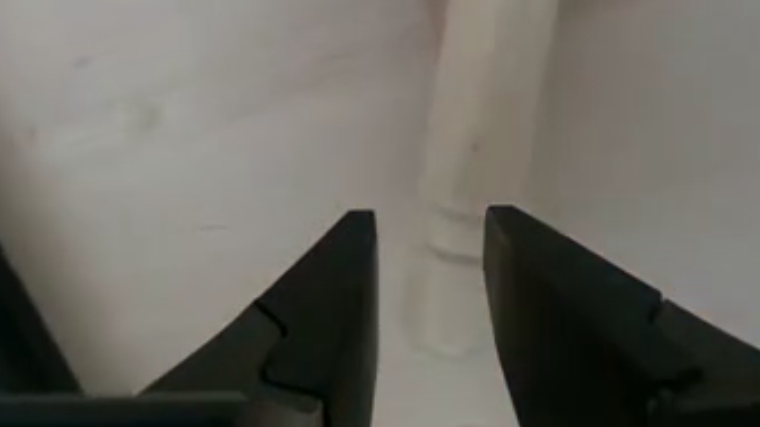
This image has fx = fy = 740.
### left or right to line up w/ the wooden handle at (507, 30)?
right

